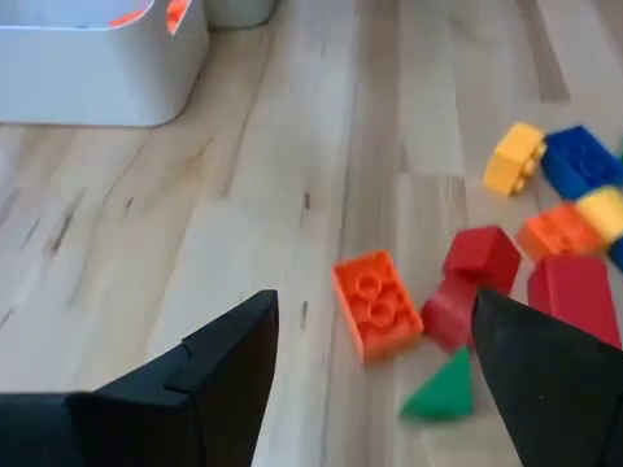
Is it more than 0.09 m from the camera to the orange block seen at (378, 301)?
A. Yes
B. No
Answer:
A
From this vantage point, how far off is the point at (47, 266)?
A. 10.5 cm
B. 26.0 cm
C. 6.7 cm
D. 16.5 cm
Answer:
B
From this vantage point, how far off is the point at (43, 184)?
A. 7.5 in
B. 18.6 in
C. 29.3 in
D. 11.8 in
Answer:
D
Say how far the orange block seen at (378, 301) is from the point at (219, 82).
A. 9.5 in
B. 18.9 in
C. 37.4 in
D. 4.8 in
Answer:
A
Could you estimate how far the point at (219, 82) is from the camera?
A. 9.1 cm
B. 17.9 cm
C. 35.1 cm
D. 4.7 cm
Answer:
C
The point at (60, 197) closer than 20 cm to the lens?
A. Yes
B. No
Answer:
B
